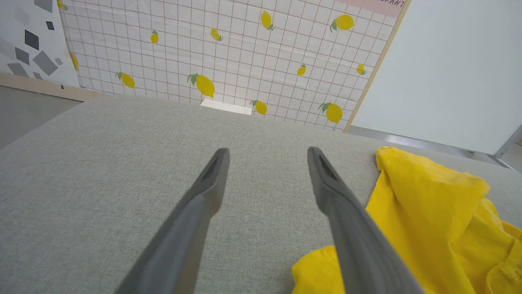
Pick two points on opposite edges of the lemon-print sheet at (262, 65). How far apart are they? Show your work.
Actual size ≈ 122.9 cm
Opposite edges: (78, 65), (374, 65)
Apparent size = 374 − 78 = 296 px
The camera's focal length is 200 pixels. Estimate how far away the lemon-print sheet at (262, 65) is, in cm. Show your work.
Depth = focal length × actual size ÷ apparent size = 200 × 122.9 ÷ 296 = 83.0 cm
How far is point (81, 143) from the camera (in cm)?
24.0
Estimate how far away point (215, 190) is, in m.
0.08
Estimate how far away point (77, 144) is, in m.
0.24
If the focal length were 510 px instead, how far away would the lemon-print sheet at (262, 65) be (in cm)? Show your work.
Depth = focal length × actual size ÷ apparent size = 510 × 122.9 ÷ 296 = 211.8 cm
